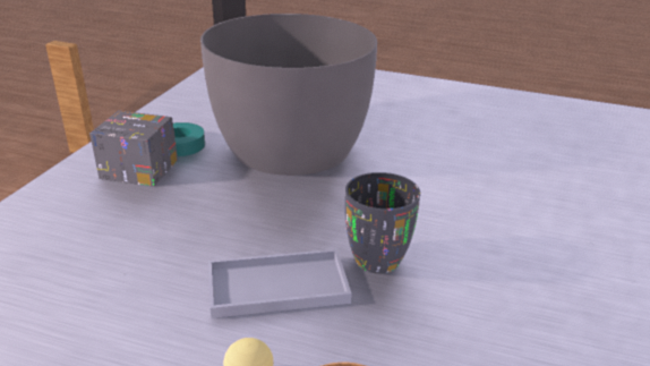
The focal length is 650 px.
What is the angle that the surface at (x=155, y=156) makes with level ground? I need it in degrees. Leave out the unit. 89
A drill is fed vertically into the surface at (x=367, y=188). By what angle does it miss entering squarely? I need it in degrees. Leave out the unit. 89
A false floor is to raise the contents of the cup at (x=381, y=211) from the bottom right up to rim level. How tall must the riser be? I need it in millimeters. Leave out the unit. 78
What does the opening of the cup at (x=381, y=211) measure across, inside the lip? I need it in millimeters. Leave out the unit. 69
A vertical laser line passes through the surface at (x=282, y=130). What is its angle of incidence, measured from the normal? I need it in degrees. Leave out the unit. 81
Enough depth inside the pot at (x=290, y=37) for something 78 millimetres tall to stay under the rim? Yes.
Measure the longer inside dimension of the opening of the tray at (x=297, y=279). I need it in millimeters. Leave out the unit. 125
